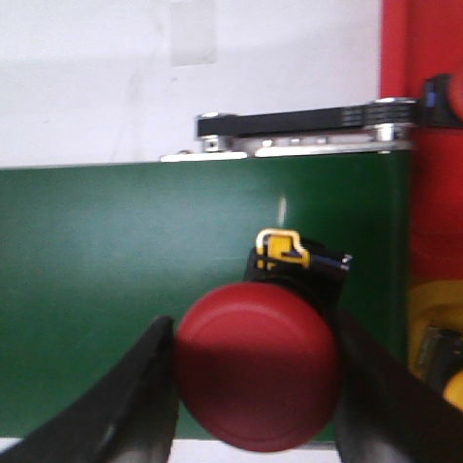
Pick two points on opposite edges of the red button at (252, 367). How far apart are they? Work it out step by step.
True size ≈ 3.4 cm
Endpoints: (175, 367), (339, 367)
Size in pixels = 339 − 175 = 164 px
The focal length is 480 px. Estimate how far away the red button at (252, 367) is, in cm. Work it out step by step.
Distance = focal length × true size ÷ size in pixels = 480 × 3.4 ÷ 164 = 10.0 cm
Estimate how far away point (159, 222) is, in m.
0.250
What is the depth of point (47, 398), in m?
0.264
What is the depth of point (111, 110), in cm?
32.3
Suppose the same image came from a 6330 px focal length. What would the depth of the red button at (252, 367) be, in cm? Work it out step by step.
Distance = focal length × true size ÷ size in pixels = 6330 × 3.4 ÷ 164 = 131.2 cm
